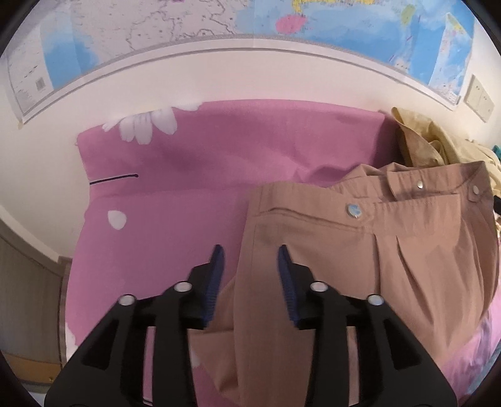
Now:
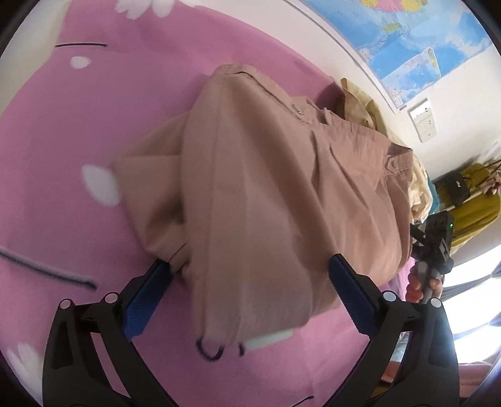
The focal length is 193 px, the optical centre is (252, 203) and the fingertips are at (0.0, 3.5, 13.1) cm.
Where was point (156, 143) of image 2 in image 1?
[216, 320]
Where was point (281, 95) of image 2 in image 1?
[329, 212]
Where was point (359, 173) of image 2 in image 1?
[434, 246]
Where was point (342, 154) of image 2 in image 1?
[411, 242]
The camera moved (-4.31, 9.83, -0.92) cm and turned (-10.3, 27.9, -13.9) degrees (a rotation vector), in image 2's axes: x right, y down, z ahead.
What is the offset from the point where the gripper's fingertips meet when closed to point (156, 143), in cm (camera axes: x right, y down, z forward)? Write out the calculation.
In image 1: (216, 320)
Lens distortion: too large to triangulate
Estimated depth ≈ 12.0 cm
Right of the camera ≈ -6.9 cm
Down from the camera ≈ -4.2 cm
From the fingertips = (right, down, depth) - fingertips = (-6.9, -4.2, 12.0) - (0.0, 3.5, 13.1) = (-6.9, -7.7, -1.1) cm
Is that point where the fingertips would close? no
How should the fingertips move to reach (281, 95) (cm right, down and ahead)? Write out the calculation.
In image 1: (329, 212)
Lens distortion: too large to triangulate
Estimated depth ≈ 17.2 cm
Right of the camera ≈ 2.9 cm
Down from the camera ≈ -10.9 cm
From the fingertips = (right, down, depth) - fingertips = (2.9, -10.9, 17.2) - (0.0, 3.5, 13.1) = (2.9, -14.4, 4.1) cm
Is that point where the fingertips would close? no
